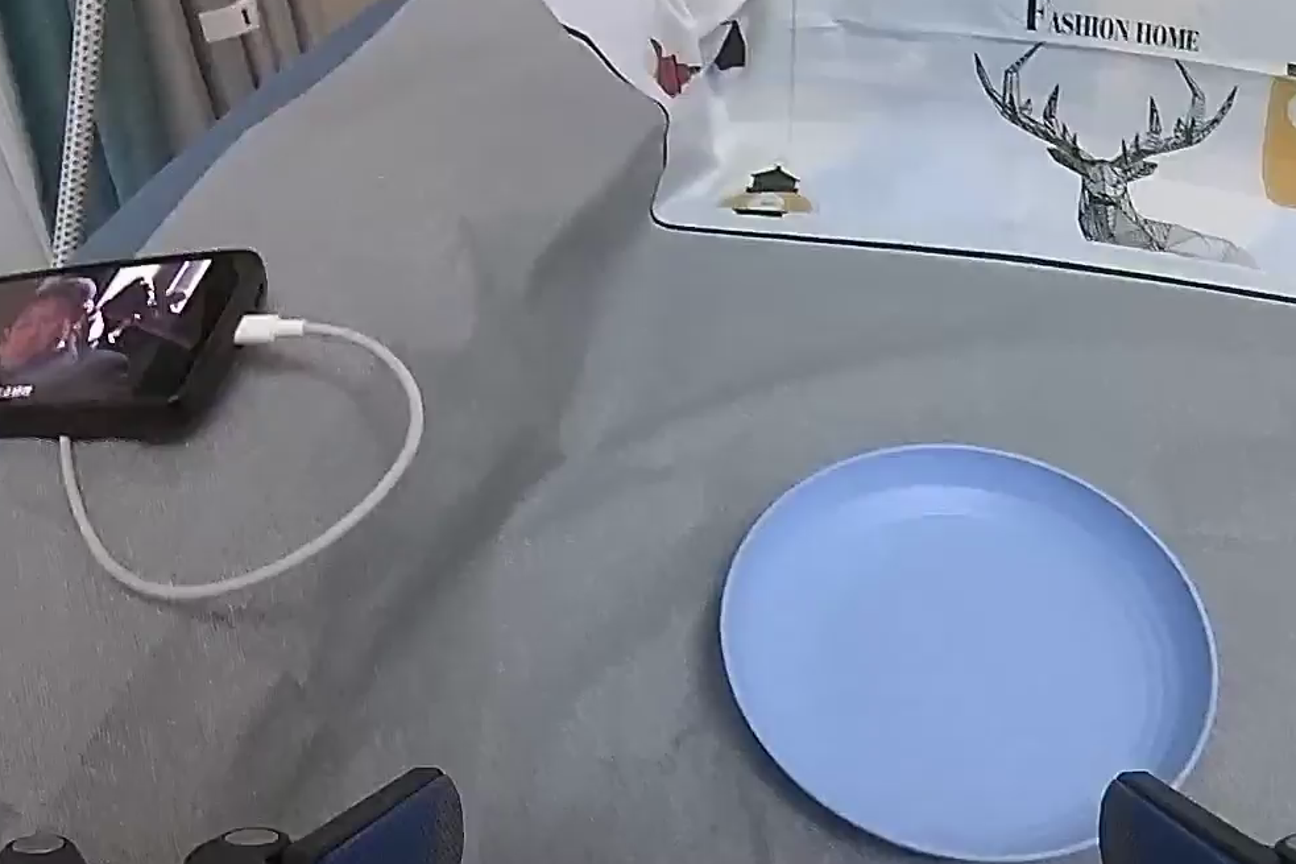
Prompt: Tapping the phone on its left edge sends it which way, away from the centre or toward the centre of the image?
Response: toward the centre

Prompt: Is the pixel column number of the phone lower than that of the image's centre column?
Response: yes

